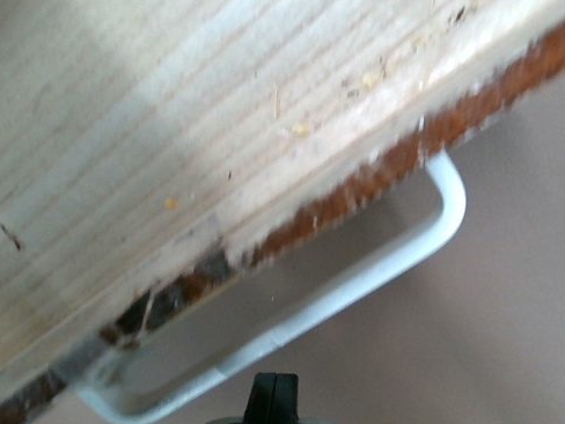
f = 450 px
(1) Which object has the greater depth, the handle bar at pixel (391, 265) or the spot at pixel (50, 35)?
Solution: spot at pixel (50, 35)
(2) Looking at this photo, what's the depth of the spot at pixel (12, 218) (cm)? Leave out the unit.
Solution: 20.1
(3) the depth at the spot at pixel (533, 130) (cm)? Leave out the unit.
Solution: 26.2
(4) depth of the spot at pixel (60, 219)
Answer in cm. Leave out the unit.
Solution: 19.7
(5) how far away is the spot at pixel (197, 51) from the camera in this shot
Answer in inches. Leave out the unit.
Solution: 6.8
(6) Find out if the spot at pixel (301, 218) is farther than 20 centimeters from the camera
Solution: No
